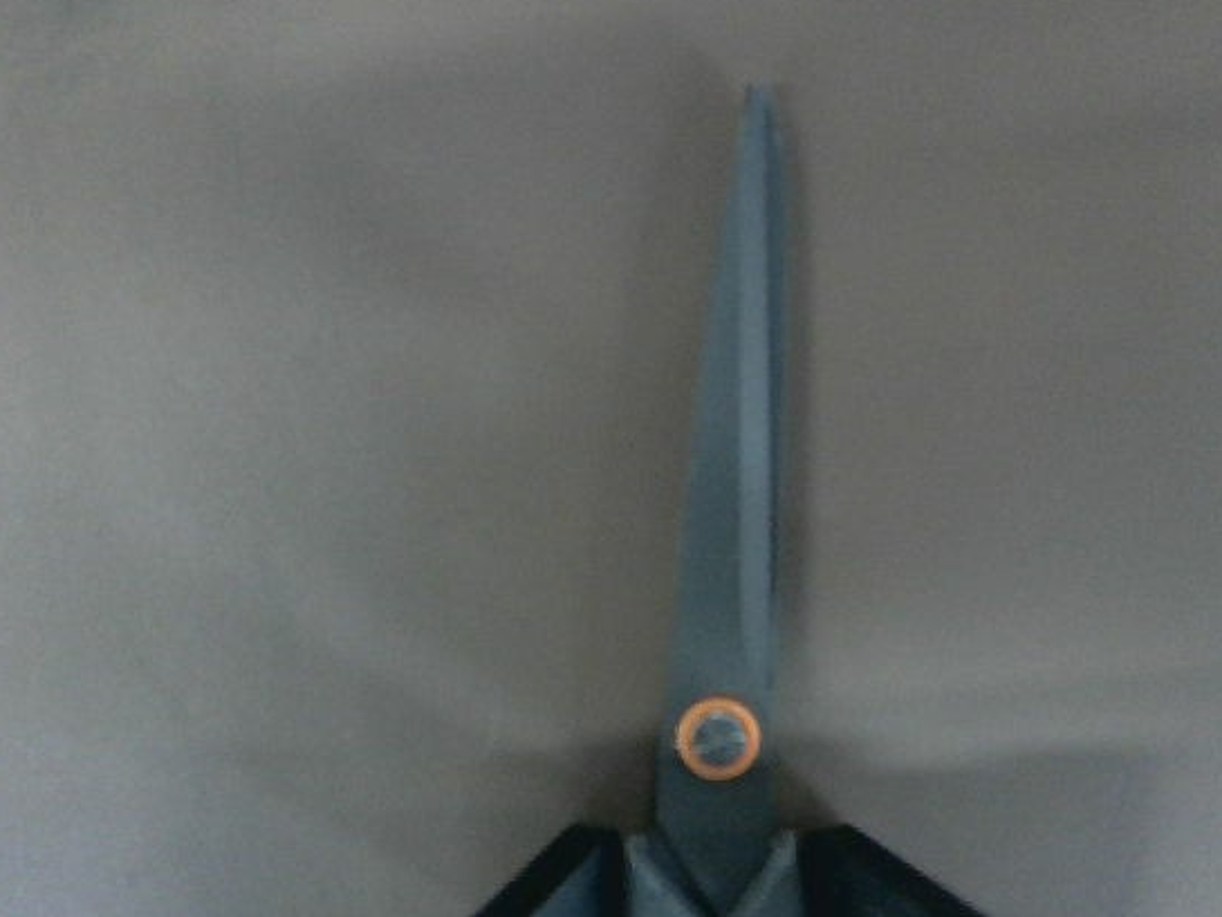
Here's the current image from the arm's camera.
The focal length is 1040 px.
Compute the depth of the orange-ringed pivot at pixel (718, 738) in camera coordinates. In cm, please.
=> Its depth is about 13.0 centimetres.
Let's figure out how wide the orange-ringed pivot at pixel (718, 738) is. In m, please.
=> Best guess: 0.011 metres.
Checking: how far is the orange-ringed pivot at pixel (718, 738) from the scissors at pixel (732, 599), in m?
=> Best guess: 0.017 metres.
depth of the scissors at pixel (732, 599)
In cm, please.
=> Maybe 13.0 centimetres.
